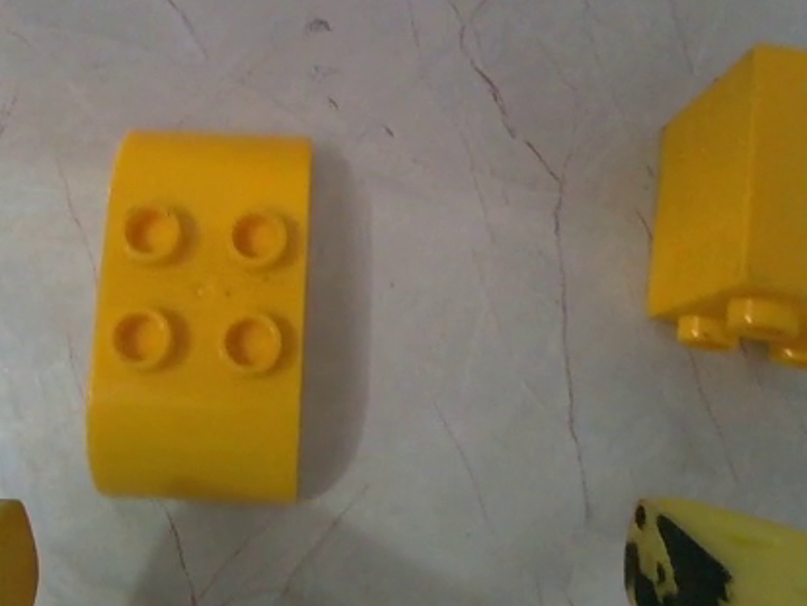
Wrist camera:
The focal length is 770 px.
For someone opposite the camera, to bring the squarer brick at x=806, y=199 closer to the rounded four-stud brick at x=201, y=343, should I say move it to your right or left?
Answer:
right
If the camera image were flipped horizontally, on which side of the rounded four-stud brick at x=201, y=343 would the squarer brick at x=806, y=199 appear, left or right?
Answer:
left
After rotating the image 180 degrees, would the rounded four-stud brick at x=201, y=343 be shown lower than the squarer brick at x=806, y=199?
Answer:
no
